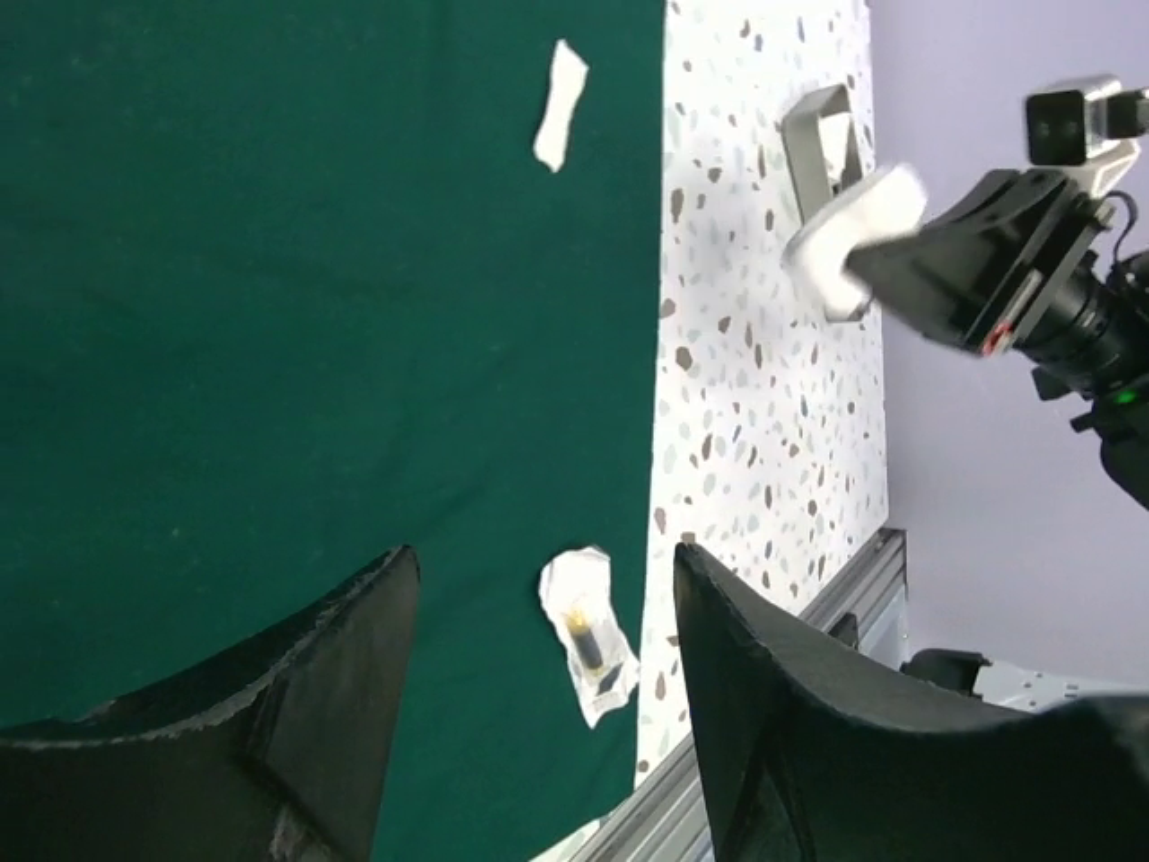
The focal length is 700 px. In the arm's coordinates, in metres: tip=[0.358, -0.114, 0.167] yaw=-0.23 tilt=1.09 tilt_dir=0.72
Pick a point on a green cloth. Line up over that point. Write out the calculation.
Green cloth: at (316, 331)
Spot straight below the gripper: (238, 492)
Offset right in the image ≈ 0.030 m
Offset up in the image ≈ 0.060 m
Image right, in the arm's axes = (cos(yaw), sin(yaw)) = (cos(-0.23), sin(-0.23)) = (0.974, -0.228)
Image up, in the arm's axes = (-sin(yaw), cos(yaw)) = (0.228, 0.974)
Move = offset right × image right + offset up × image up = 0.030 × (0.974, -0.228) + 0.060 × (0.228, 0.974) = (0.043, 0.052) m
New position = tip + move = (0.358, -0.114) + (0.043, 0.052) = (0.401, -0.062) m
Distance to move = √(0.043² + 0.052²) = 0.067 m
Lined up before the move (within 0.02 m)? 0.067 ≥ 0.02, so no
